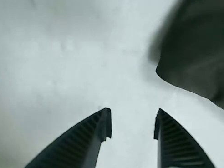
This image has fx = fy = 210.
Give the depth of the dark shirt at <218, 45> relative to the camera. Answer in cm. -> The dark shirt at <218, 45> sits about 17.3 centimeters away.
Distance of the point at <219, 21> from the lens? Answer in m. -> Looks like 0.171 meters.
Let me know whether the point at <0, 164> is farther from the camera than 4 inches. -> Yes
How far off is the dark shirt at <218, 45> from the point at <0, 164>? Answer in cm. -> It comes to 25.7 centimeters.
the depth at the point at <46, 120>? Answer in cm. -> It's roughly 21.6 centimeters from the lens.
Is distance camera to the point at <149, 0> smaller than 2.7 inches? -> No
